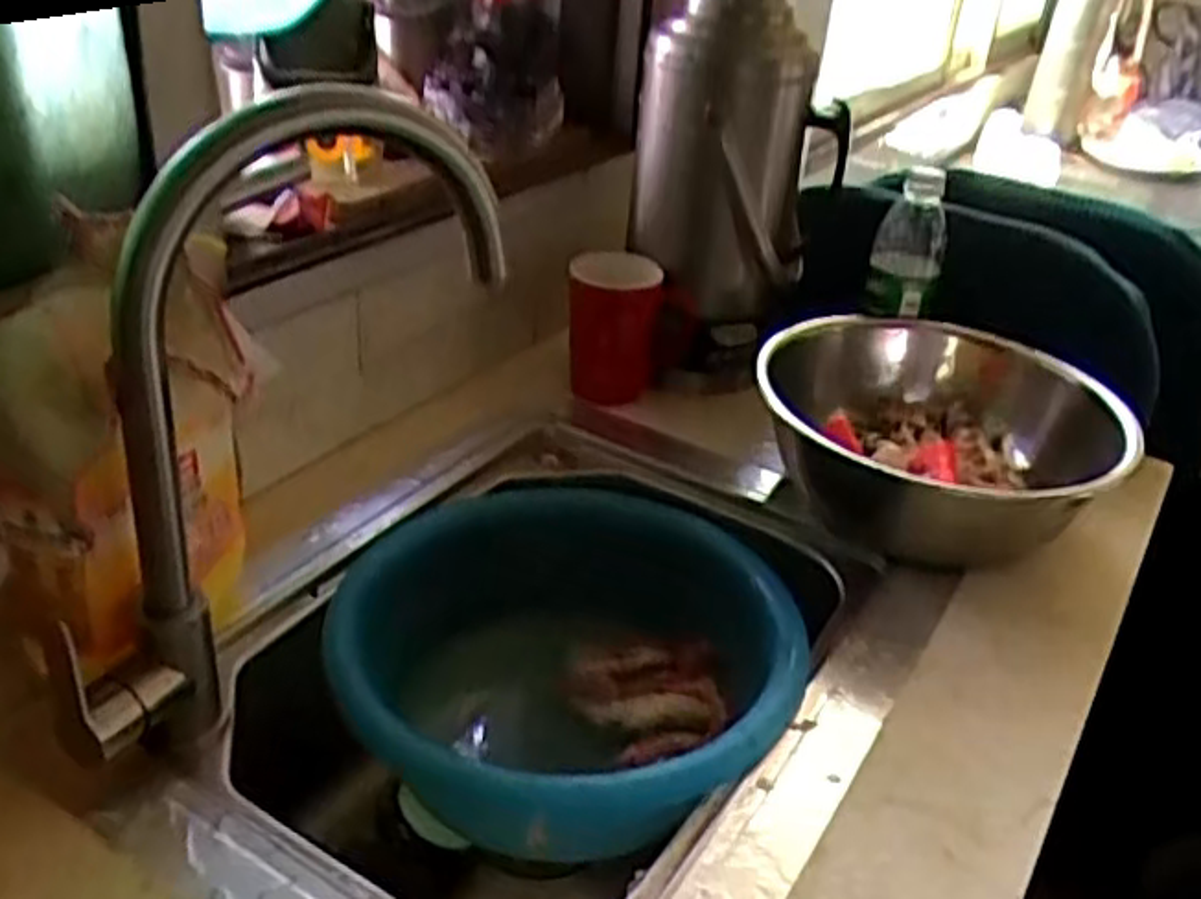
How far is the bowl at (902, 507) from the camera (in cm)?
89.2
